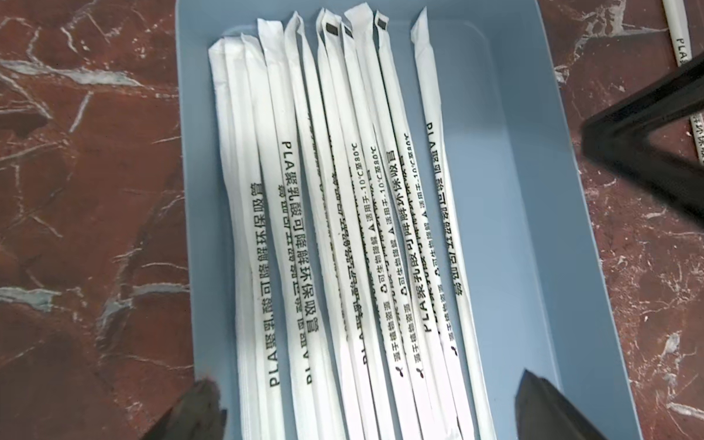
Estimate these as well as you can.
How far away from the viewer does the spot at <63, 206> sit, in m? Roughly 0.193 m.
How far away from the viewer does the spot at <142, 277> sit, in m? Roughly 0.195 m.
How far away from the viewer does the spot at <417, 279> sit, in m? Roughly 0.207 m.
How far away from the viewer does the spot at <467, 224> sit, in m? Roughly 0.219 m.
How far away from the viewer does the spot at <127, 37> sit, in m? Roughly 0.205 m.
